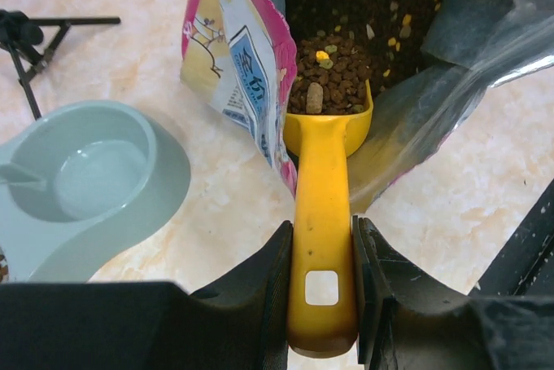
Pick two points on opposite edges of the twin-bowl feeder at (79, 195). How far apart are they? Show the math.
Actual span: about 15.0 cm
Edge pixels: (39, 119), (111, 257)
Span in the image = sqrt((111 - 39)^2 + (257 - 119)^2) = 156 px
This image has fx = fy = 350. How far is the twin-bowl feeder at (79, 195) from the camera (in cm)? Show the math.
Distance = focal length * actual span / span in the image = 350 * 15.0 / 156 = 33.7 cm
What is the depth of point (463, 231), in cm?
37.0
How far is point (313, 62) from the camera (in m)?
0.233
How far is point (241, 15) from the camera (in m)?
0.178
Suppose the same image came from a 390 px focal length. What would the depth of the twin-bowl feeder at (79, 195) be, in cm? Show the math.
Distance = focal length * actual span / span in the image = 390 * 15.0 / 156 = 37.5 cm
